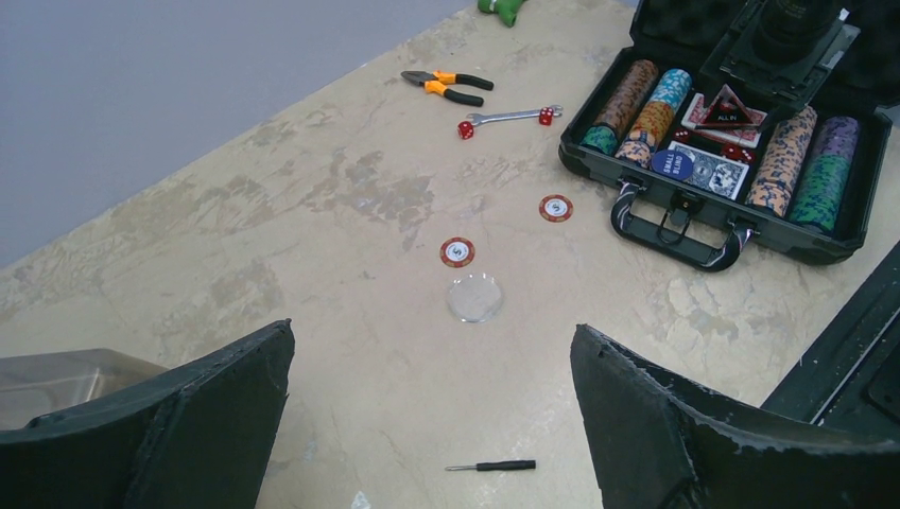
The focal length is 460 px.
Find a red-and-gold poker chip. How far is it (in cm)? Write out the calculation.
Pixel: (457, 249)
Edge pixels: (440, 252), (474, 252)
Size in pixels = 474 − 440 = 34 px
True size ≈ 3.9 cm
Depth = focal length × true size / size in pixels = 460 × 3.9 / 34 = 52.8 cm
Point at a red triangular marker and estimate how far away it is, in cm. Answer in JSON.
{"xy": [726, 116], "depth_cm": 57.2}
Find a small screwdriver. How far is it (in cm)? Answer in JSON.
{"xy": [520, 463], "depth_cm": 40.2}
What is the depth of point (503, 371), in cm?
45.2
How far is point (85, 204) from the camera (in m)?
0.589
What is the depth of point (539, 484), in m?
0.397
